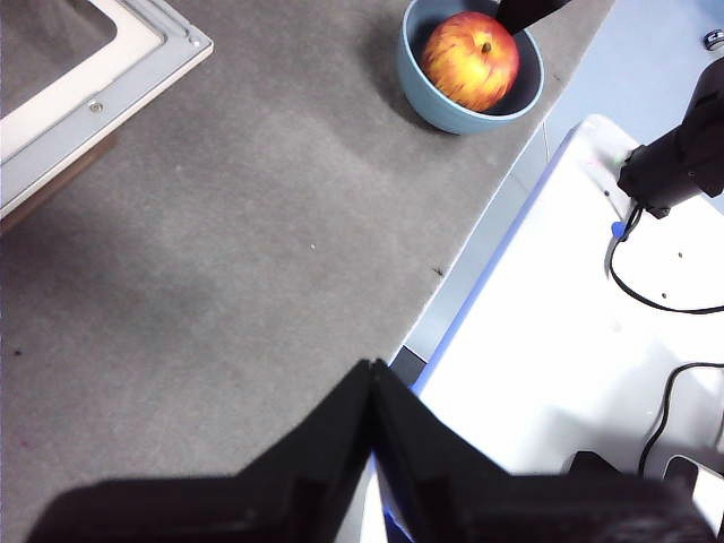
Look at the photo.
Q1. Give the straight-line distance between the apple seen at (x=471, y=61) and the tool tip. I need it in mm. A rough figure will do.
A1. 322

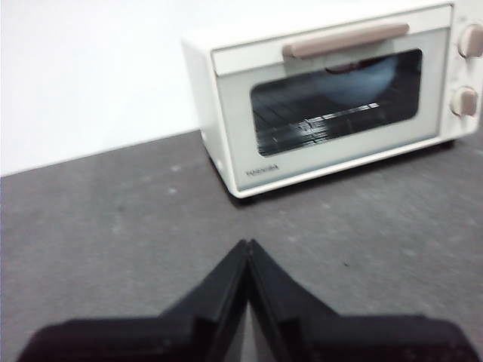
Q2. Give the straight-line distance between the beige handle seen at (x=311, y=48) and the tool tip. I need it in mm. A rough figure will do.
A2. 278

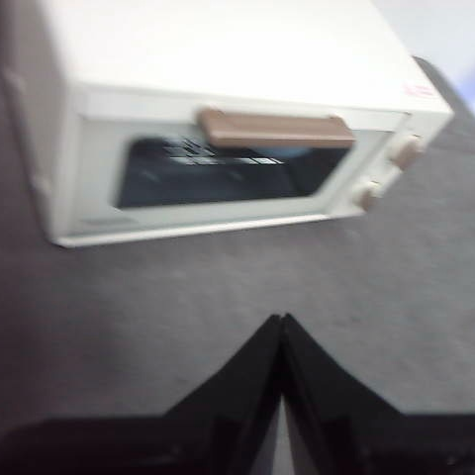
Q3. Give the straight-line distance between the beige handle seen at (x=228, y=129) and the tool tip. I need it in mm. A rough figure will do.
A3. 221

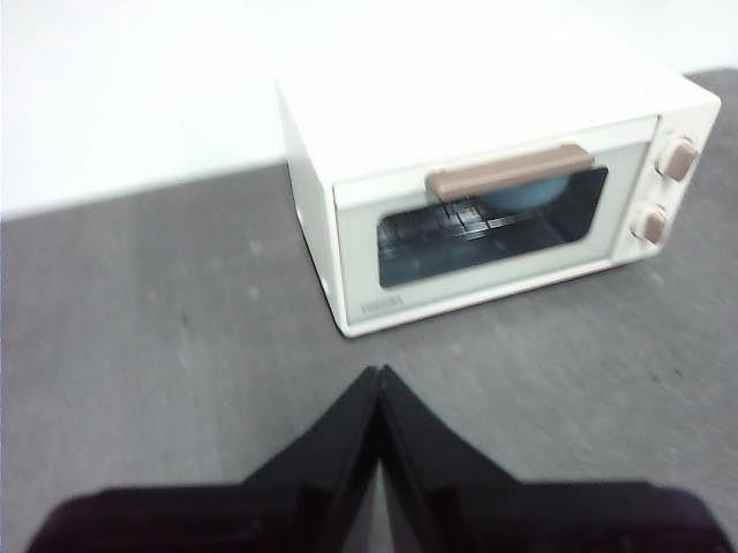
Q4. Give the straight-line distance between the beige handle seen at (x=565, y=160) and the tool tip. I need it in mm. A rough figure will do.
A4. 342

